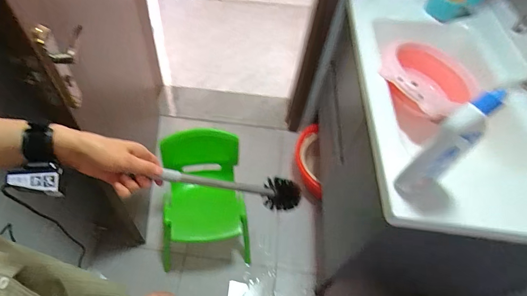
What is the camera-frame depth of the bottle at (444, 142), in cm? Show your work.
Edge pixels: (399, 193), (504, 88)
Actual size across the view ≈ 26.4 cm
Apparent size = √((504 - 399)² + (193 - 88)²) = 148 px
Focal length ≈ 300 px
Distance = focal length · actual size / apparent size = 300 · 26.4 / 148 = 53.5 cm
